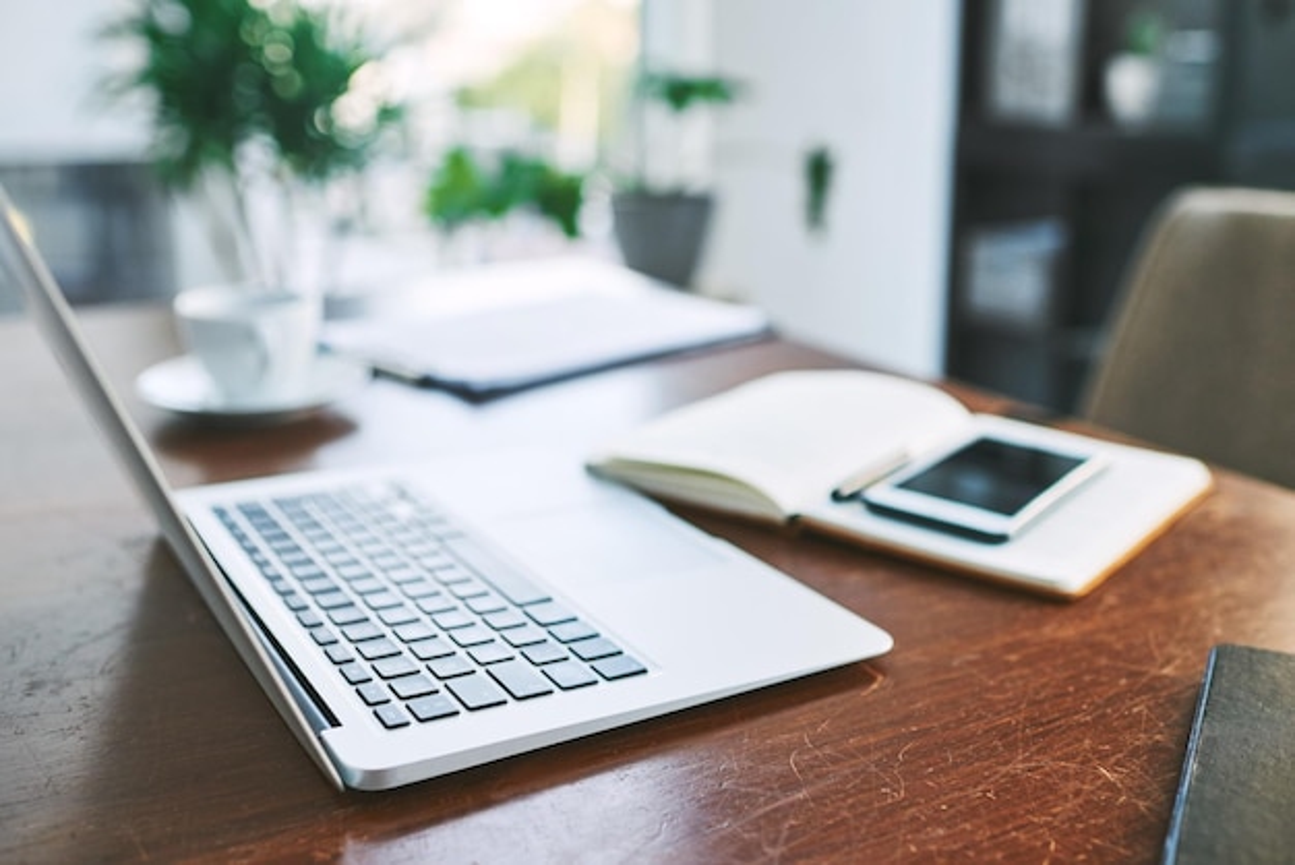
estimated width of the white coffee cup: 0.09 m.
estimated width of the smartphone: 0.06 m.
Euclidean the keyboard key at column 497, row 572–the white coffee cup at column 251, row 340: 0.33 m.
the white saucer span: 0.14 m.
